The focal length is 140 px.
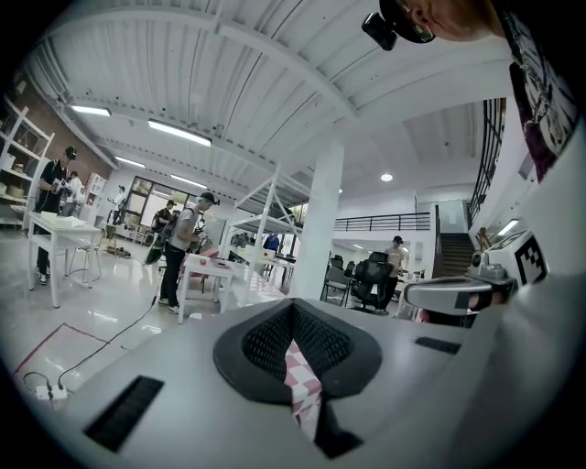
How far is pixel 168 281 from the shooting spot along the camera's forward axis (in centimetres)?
132.6

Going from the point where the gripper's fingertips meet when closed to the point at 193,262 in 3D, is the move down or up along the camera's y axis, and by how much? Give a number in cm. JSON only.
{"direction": "down", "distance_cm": 31.8}

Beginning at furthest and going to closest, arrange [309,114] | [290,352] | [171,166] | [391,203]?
[391,203] → [171,166] → [309,114] → [290,352]

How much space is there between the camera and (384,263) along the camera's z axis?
1.867 metres

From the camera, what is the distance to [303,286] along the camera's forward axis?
1.214m

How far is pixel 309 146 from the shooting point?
1975 mm

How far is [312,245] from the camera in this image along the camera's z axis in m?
1.268

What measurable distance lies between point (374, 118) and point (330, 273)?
2497 millimetres

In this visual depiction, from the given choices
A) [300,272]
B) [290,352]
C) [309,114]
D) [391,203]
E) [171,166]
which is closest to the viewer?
[290,352]

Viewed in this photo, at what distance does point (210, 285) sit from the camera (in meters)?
2.670

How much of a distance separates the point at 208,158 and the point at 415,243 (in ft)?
25.799

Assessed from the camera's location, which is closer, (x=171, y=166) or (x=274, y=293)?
(x=274, y=293)

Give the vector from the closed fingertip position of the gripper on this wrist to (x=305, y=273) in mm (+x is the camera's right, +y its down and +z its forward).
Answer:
(133, 333, 1130)

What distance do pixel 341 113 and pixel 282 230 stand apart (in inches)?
67.48

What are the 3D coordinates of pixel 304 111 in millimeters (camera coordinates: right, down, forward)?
(186, -1557, 1445)

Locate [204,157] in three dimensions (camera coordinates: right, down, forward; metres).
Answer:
(-2.088, -1.830, 2.827)

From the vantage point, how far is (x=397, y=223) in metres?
5.484

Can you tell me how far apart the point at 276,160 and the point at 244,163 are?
0.840m

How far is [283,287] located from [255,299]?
2466mm

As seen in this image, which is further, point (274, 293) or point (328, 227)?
point (274, 293)

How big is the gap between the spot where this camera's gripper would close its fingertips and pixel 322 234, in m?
1.252

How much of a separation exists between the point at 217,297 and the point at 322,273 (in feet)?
6.235

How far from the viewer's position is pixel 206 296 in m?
2.120

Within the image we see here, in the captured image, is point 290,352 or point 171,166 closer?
point 290,352

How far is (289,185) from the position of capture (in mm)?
1446

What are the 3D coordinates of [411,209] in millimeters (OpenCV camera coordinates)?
(5699, -1052, 5213)

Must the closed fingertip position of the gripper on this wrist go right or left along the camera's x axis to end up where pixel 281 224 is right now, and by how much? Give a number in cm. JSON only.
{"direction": "left", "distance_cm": 9.9}
